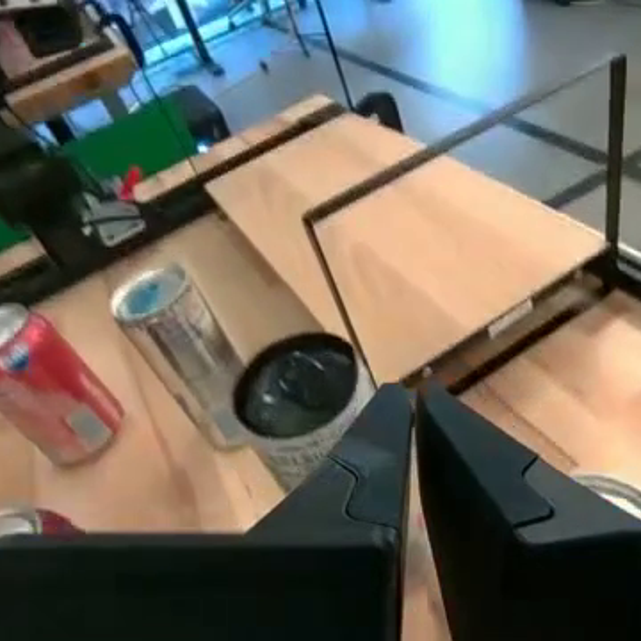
is the gripper right of the red cola can seen at (20,365)
True or false? True.
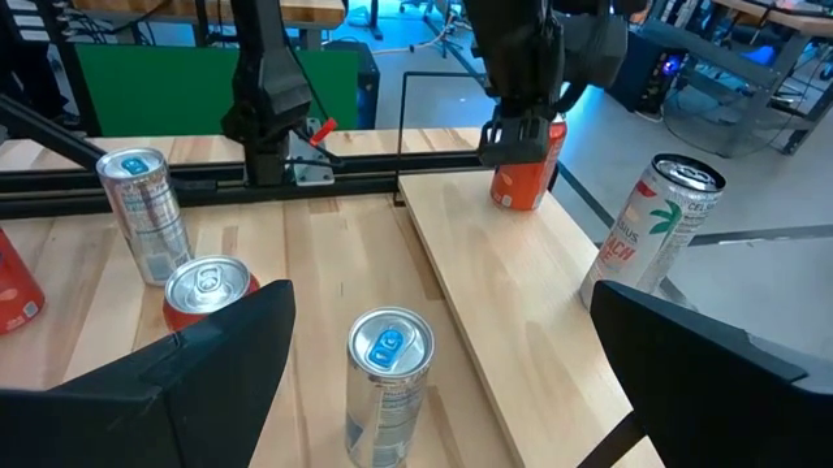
is the gripper right of the orange can seen at (522,180)
True or false? False.
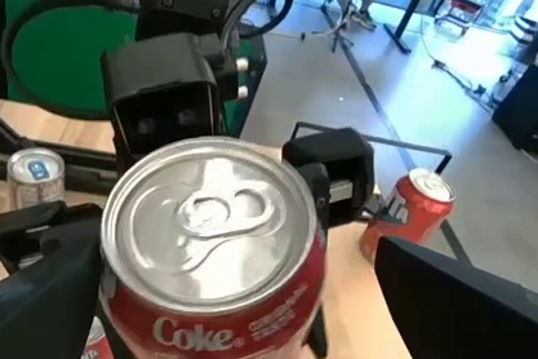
is the gripper right of the silver can seen at (34,164)
True or false? True.
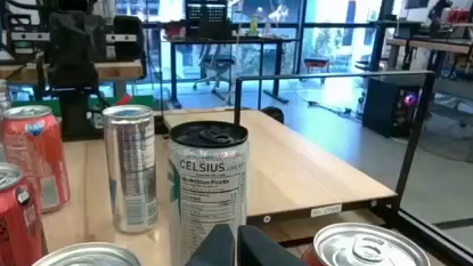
is the gripper right of the red Coke can seen at (30,125)
True or false? True.
